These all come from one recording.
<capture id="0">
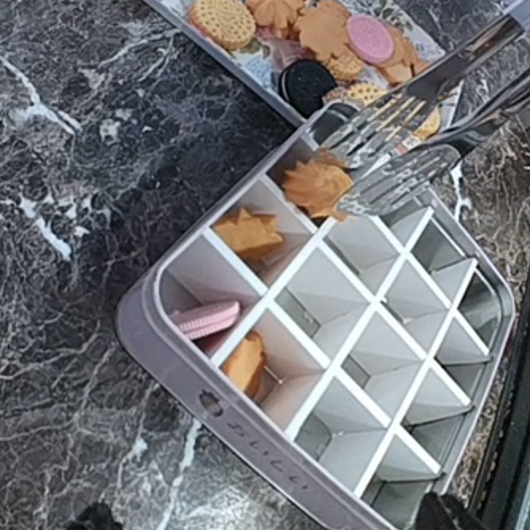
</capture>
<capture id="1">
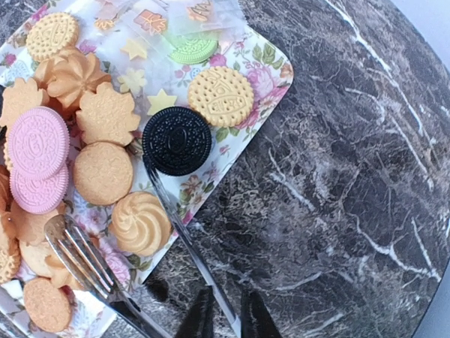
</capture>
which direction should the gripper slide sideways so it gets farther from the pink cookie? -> right
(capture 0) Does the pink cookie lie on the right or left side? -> right
